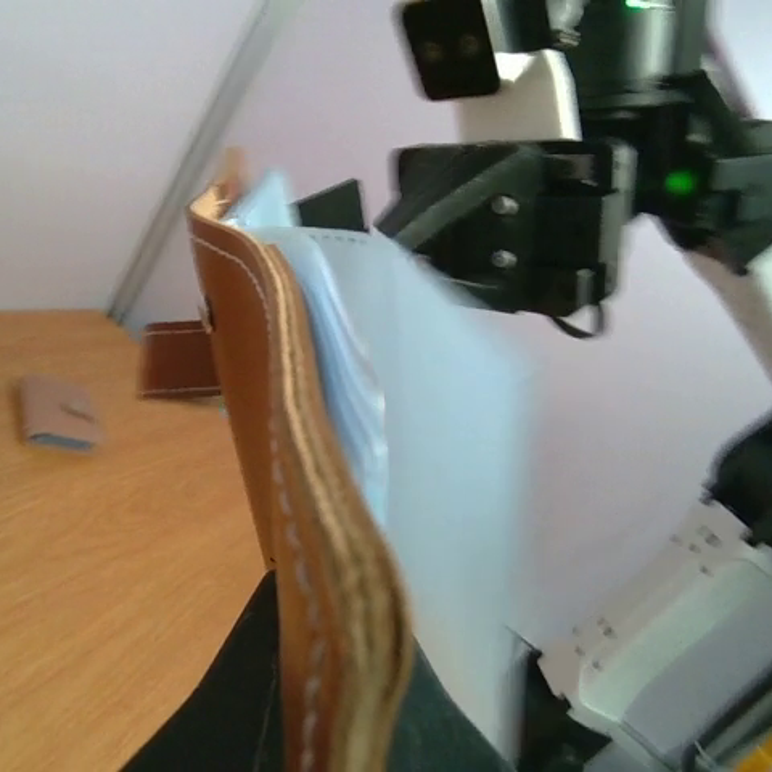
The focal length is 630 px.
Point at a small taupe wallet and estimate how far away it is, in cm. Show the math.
Pixel: (58, 417)
Edges: (21, 412), (95, 412)
Size in the image = 95 - 21 = 74 px
Actual size ≈ 8.1 cm
Distance = focal length · actual size / size in the image = 630 · 8.1 / 74 = 69.0 cm
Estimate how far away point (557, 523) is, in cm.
81.3
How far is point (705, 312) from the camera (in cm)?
71.3
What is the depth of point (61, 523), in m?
0.576
